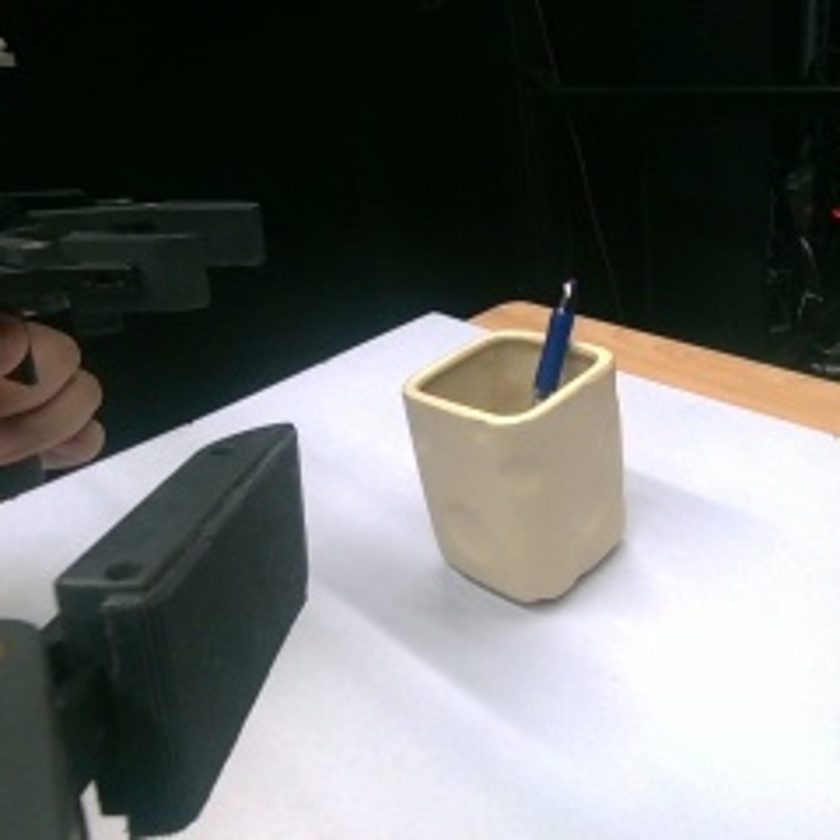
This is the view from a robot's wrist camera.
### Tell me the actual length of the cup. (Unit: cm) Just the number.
13.7

